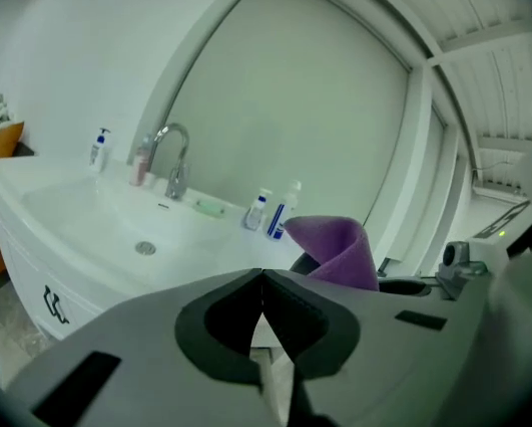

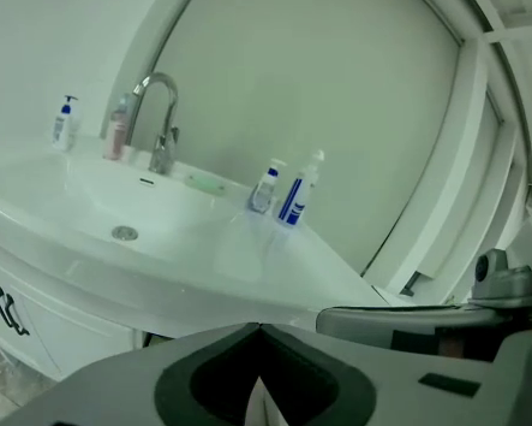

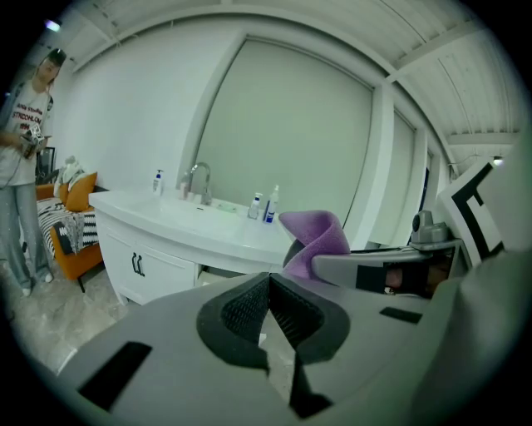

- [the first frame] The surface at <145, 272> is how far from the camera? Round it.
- 35cm.
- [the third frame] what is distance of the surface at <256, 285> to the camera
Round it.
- Somewhere near 8cm.
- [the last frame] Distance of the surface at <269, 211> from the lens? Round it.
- Depth: 75cm.
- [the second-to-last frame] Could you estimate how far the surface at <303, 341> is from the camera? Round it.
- The depth is 7cm.
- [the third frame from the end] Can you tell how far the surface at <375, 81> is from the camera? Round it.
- I'd say 76cm.
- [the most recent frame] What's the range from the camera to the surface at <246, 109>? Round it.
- It's about 87cm away.
